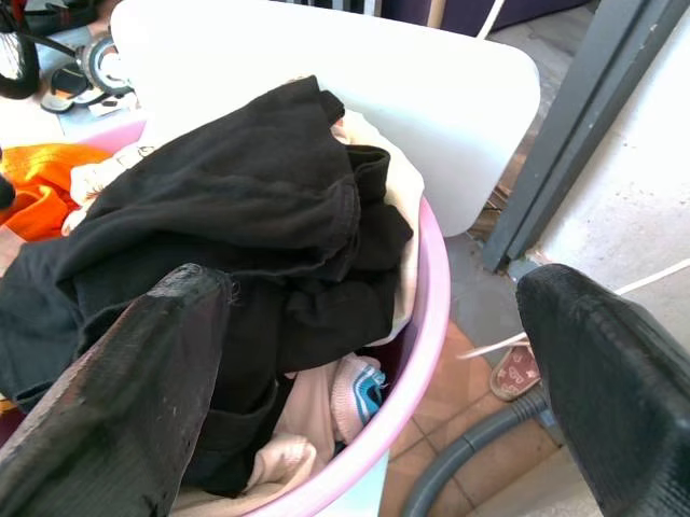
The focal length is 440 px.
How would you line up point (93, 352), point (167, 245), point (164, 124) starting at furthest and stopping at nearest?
point (164, 124) > point (167, 245) > point (93, 352)

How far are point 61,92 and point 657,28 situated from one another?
5.051 feet

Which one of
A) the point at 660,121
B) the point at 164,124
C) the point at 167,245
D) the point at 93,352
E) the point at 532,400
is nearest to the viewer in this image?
the point at 93,352

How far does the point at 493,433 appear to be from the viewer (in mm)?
820

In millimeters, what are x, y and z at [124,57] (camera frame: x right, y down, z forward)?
(-204, -183, 410)

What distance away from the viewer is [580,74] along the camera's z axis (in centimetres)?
66.6

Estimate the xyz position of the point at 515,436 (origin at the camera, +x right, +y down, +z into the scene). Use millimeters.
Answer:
(337, 359, 835)

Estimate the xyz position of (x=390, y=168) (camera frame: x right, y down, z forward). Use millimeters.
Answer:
(35, -59, 308)

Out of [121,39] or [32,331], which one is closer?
[32,331]

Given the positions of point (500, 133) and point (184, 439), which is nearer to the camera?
point (184, 439)

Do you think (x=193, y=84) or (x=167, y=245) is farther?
(x=193, y=84)

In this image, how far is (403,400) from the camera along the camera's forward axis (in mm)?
228

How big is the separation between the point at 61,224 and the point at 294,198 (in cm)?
19.0

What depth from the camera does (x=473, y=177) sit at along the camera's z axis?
0.406 meters

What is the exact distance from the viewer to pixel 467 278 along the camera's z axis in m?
1.024

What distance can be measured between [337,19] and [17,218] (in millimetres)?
270

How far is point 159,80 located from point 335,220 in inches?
11.67

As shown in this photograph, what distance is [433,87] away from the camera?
0.354 metres

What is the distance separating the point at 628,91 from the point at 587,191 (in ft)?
0.659

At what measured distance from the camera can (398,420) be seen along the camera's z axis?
22.0 cm

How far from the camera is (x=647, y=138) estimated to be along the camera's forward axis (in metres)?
0.680

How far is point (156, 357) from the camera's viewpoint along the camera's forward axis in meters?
0.066

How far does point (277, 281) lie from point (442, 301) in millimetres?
103
